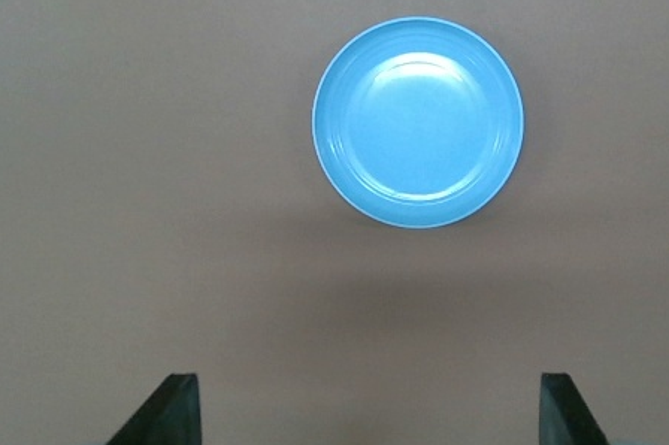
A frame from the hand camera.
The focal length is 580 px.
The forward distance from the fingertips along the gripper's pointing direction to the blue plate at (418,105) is 15.8 inches.
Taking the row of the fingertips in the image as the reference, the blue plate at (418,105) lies above it.
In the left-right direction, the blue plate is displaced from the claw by 0.8 inches to the right.
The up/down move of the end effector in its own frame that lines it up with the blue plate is 3.4 inches up.
